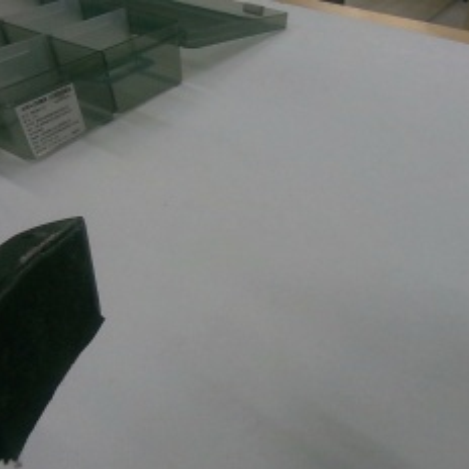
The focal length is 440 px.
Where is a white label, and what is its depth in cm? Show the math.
Position in the image: (49, 114)
Opposite edges: (24, 133), (80, 109)
Size in the image = √((80 − 24)² + (133 − 109)²) = 61 px
Real size ≈ 3.3 cm
Distance = focal length × real size / size in the image = 440 × 3.3 / 61 = 23.8 cm
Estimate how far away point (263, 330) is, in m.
0.164
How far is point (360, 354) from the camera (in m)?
0.157
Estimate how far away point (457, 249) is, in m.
0.196
